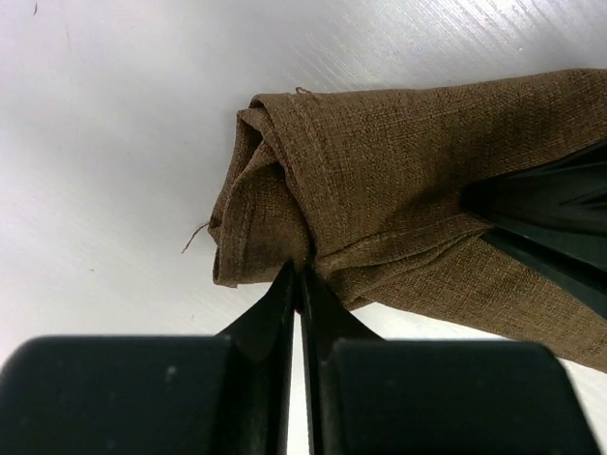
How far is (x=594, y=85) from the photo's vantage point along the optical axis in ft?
0.397

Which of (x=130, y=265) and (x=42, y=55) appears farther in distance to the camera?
(x=130, y=265)

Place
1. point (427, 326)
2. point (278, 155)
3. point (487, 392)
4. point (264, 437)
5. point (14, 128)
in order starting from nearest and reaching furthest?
point (487, 392) → point (264, 437) → point (278, 155) → point (14, 128) → point (427, 326)

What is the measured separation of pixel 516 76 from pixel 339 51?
63 mm

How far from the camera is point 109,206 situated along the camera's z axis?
0.153 meters

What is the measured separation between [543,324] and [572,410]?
0.142m

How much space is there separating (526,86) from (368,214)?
0.065 metres

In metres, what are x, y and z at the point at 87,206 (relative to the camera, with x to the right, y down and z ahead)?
(-0.088, -0.009, 0.153)

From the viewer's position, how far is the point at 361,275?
0.457 feet

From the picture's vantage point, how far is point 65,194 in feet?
0.495

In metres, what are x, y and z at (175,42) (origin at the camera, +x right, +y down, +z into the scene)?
(-0.044, -0.064, 0.129)

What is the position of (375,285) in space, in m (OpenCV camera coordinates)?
(0.027, 0.022, 0.141)

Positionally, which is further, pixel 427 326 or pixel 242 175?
pixel 427 326

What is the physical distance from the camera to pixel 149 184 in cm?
14.9

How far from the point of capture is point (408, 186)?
124mm

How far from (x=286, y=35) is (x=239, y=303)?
4.37 inches

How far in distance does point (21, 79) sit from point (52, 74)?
11 mm

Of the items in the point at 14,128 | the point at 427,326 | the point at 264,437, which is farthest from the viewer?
the point at 427,326

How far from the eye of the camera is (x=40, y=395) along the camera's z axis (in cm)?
3.1

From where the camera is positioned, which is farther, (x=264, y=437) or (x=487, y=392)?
(x=264, y=437)

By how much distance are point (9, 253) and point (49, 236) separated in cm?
2.1

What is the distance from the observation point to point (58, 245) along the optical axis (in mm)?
160

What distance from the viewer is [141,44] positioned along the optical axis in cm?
12.9
